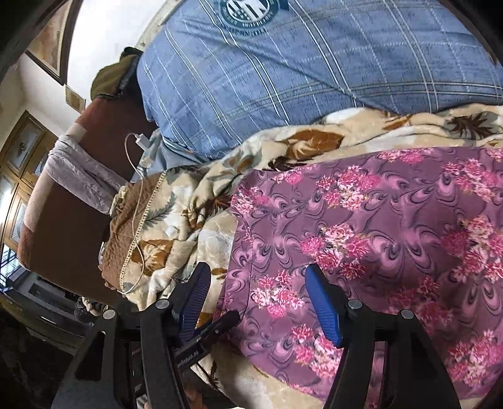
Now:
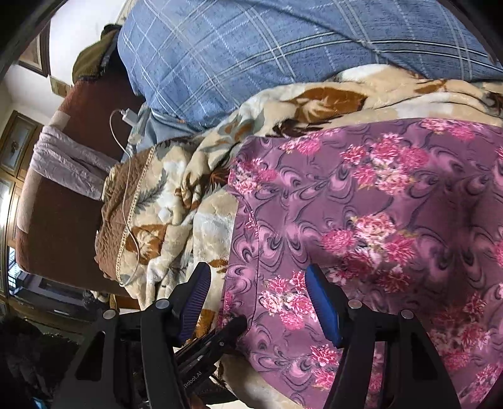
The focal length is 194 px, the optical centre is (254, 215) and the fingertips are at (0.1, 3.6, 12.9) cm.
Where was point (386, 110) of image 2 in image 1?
[358, 147]
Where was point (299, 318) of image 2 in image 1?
[282, 308]
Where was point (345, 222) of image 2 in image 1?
[317, 232]
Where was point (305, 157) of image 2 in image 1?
[290, 186]
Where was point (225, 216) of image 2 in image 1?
[226, 233]
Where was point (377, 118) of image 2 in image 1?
[349, 154]
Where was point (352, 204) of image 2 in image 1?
[323, 218]
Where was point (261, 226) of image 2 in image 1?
[255, 238]
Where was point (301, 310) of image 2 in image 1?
[284, 301]
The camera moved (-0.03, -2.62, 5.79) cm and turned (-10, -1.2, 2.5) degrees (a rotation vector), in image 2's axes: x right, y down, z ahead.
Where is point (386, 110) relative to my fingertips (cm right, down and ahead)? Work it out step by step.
Match in image 1: (358, 147)
Lens distortion: too large to triangulate
Estimated depth ≈ 15.9 cm
Right of the camera ≈ 15.0 cm
Down from the camera ≈ -11.9 cm
From the fingertips = (right, down, depth) − fingertips = (15.0, -11.9, 15.9) − (0.1, 3.6, 12.9) = (14.9, -15.5, 3.0) cm
Between the fingers? no
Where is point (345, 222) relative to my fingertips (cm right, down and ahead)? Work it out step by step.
Match in image 1: (317, 232)
Lens distortion: small
Without the rotation = (317, 232) rotated by (10, 1.2, -2.5) degrees = (322, 195)
Parallax in y = 195 − 222 = -27 px
Pixels from centre = 195 − 215 = -20 px
Depth = (focal length × move down − pixels from centre × move ahead) / parallax = (194 × (-2.62) − (-20) × 5.79) / (-27) = (-508.28 − (-115.8)) / (-27) = -392.48 / (-27) = 14.5 cm
Right of the camera ≈ 7.3 cm
Down from the camera ≈ 0.6 cm
From the fingertips = (right, down, depth) − fingertips = (7.3, 0.6, 14.5) − (0.1, 3.6, 12.9) = (7.2, -3.0, 1.6) cm
Between the fingers? no
